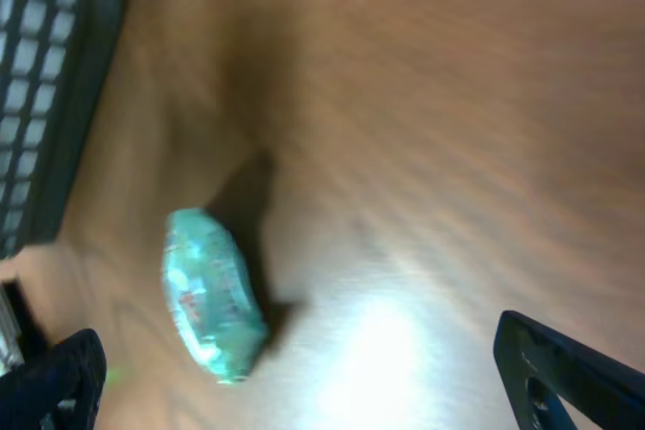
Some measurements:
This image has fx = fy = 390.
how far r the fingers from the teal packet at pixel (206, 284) Approx. 15.2 centimeters
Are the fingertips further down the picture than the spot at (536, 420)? No
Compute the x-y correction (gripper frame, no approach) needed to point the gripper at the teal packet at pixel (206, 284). Left by 5.2 centimeters, down by 6.8 centimeters
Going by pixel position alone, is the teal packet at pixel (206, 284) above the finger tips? Yes
